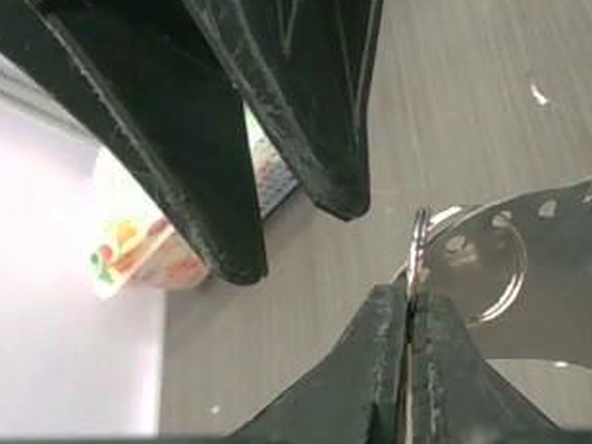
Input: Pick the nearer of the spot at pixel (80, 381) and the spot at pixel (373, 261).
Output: the spot at pixel (373, 261)
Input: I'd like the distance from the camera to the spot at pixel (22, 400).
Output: about 90.9 cm
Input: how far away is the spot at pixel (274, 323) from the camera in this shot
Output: about 85.1 cm
